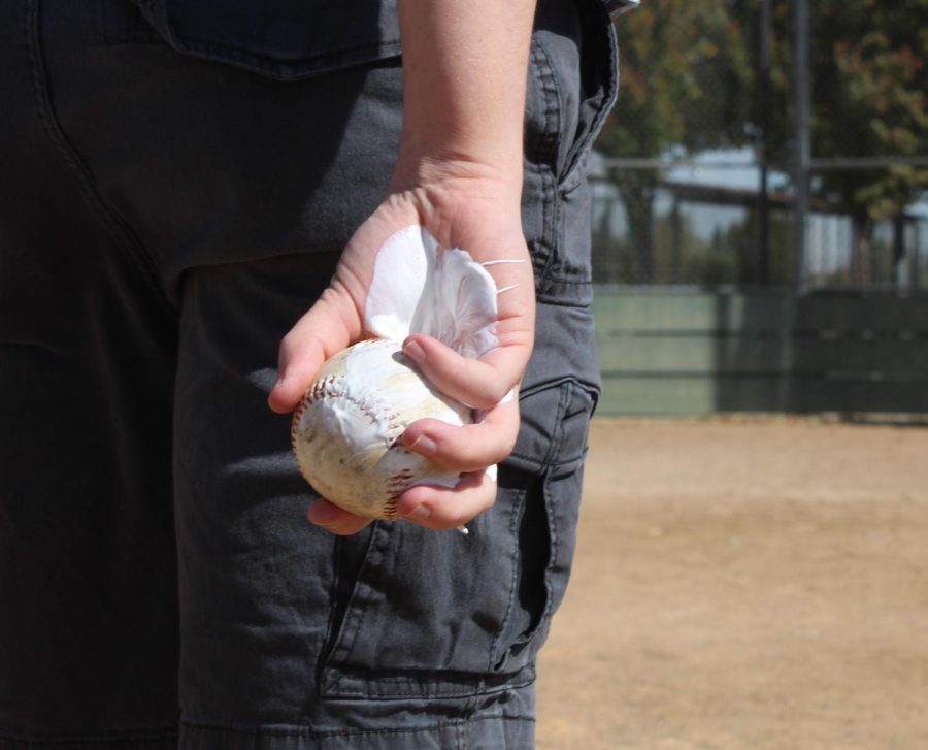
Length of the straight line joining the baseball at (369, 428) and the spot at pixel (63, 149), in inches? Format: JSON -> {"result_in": 9.9}
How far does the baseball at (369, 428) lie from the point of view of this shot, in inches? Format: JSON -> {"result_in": 34.1}
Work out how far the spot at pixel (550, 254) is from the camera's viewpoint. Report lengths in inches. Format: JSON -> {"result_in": 38.9}
